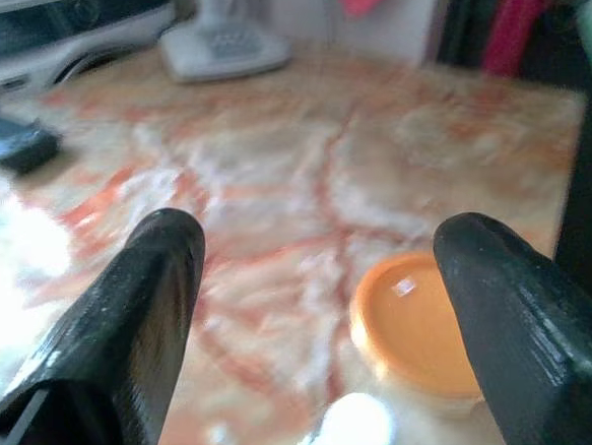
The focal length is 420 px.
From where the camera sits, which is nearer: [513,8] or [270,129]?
[270,129]

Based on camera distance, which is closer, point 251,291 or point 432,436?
point 432,436

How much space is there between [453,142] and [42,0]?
84.7cm

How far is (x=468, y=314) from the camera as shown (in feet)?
0.285

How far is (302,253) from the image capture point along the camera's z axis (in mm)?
437

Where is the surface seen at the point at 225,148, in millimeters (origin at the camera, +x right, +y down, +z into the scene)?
(-98, -103, 580)

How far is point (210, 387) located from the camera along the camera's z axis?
33.2 centimetres

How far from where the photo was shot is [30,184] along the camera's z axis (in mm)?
529

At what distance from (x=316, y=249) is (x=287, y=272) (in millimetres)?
44

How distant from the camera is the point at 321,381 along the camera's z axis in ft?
1.098

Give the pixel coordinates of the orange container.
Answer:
(413, 326)

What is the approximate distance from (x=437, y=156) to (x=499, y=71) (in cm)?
43.6

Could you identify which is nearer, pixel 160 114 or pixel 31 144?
pixel 31 144

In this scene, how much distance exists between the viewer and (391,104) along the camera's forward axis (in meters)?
0.684

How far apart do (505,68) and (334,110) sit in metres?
0.441

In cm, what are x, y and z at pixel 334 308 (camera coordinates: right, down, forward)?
(3.6, 7.9, 38.8)

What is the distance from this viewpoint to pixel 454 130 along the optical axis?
61.7 centimetres

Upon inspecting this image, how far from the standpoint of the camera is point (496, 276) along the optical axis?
75mm
